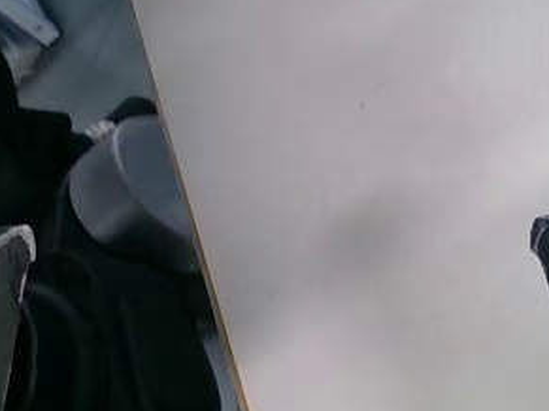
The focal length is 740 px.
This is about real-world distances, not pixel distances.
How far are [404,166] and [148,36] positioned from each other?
0.397 ft

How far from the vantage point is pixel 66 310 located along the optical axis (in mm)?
310

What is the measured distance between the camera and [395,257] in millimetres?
185

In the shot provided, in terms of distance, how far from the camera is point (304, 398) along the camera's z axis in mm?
183

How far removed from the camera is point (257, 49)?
9.37 inches

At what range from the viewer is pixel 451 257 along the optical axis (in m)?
0.18

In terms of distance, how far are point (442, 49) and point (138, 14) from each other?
0.12 meters

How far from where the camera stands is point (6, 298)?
0.09 metres

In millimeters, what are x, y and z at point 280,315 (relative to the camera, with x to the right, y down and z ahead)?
(1, 29, 196)

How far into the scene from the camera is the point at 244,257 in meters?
0.21

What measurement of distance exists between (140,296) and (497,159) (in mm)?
203

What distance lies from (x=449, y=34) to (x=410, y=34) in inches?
0.46

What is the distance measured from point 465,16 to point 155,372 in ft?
0.64

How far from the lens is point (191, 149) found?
0.24 meters

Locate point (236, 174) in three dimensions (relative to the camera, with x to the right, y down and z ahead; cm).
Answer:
(-1.2, -0.9, 22.2)

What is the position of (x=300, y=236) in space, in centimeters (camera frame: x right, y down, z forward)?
(0.7, 0.8, 20.2)

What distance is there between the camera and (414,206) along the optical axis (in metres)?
0.19
